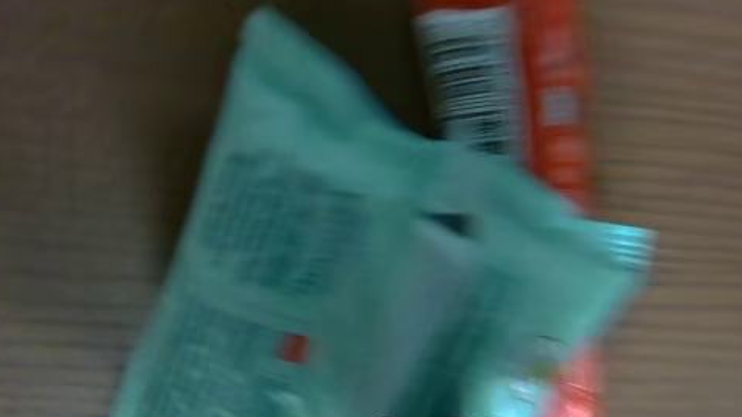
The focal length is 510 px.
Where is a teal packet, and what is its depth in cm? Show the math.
Pixel: (344, 316)
Edges: (168, 279), (536, 413)
Span in the image = √((536 − 168)² + (413 − 279)²) = 392 px
Physical span ≈ 7.1 cm
Distance from the camera = focal length × physical span / span in the image = 510 × 7.1 / 392 = 9.2 cm
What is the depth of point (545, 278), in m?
0.088
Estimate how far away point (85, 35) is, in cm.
9.4
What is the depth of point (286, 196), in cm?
8.3
